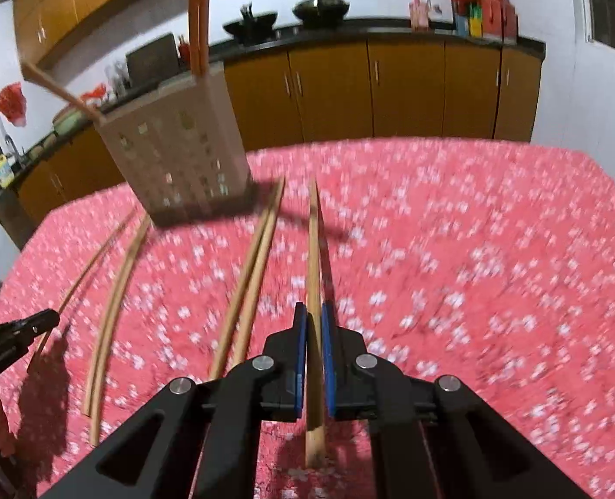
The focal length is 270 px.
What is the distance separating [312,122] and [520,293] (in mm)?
1314

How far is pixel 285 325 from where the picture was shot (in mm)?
173

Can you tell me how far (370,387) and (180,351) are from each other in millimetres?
151

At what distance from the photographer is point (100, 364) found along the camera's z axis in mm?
161

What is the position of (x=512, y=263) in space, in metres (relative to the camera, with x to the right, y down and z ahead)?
(0.166, 0.013, 0.171)

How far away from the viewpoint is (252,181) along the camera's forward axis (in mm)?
286

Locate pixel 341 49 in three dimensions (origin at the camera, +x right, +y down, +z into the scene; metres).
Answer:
(0.152, -0.928, 0.982)

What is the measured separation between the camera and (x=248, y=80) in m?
1.08

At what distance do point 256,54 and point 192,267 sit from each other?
47.47 inches

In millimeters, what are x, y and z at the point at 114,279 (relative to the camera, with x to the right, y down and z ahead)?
(-205, 33, 230)

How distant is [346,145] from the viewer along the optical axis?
13.37 inches

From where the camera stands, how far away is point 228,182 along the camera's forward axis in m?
0.24

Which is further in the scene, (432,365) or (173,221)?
(173,221)

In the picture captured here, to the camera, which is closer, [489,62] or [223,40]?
[489,62]

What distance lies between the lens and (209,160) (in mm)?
223

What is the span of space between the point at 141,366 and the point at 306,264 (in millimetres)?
154

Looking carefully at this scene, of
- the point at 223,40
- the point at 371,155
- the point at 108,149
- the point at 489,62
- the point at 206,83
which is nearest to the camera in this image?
the point at 206,83

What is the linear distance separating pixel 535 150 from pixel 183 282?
0.52 meters

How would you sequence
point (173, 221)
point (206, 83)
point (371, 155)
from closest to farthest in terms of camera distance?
1. point (206, 83)
2. point (173, 221)
3. point (371, 155)

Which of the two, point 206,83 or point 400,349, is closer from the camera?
point 400,349

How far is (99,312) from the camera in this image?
20.2 centimetres

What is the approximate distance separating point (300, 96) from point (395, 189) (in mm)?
1139

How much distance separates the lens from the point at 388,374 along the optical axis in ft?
0.23
